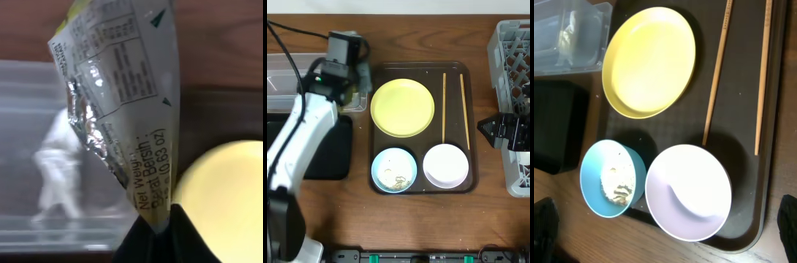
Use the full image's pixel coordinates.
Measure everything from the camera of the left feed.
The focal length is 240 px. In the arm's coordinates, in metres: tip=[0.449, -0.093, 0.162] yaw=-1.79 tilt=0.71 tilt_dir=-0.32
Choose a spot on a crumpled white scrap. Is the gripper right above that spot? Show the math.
Crumpled white scrap: at (56, 172)
Spot straight below the gripper: (158, 216)
Offset right in the picture ≈ -0.095 m
Offset up in the picture ≈ 0.030 m
Picture right, in the arm's axes = (cos(yaw), sin(yaw)) = (cos(-1.79), sin(-1.79)) = (-0.217, -0.976)
Picture up, in the arm's axes = (-sin(yaw), cos(yaw)) = (0.976, -0.217)
Move = offset right × picture right + offset up × picture up = -0.095 × (-0.217, -0.976) + 0.030 × (0.976, -0.217) = (0.050, 0.086) m
Target = tip + move = (0.449, -0.093) + (0.050, 0.086) = (0.499, -0.007) m
Length of the move = √(0.050² + 0.086²) = 0.099 m
Lined up (within 0.02 m)? 0.099 ≥ 0.02, so no
